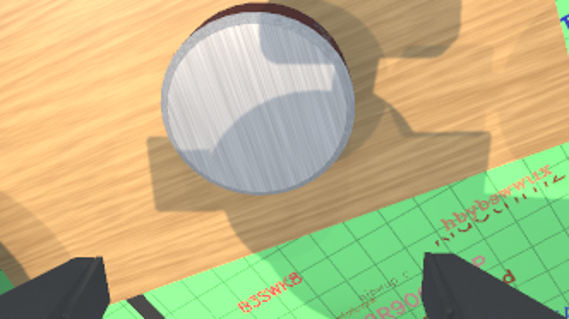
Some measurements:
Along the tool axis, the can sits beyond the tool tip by 11 centimetres.
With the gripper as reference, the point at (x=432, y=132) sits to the right.
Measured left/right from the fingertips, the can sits 1 centimetre left.
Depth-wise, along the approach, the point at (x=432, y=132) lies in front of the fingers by 15 centimetres.
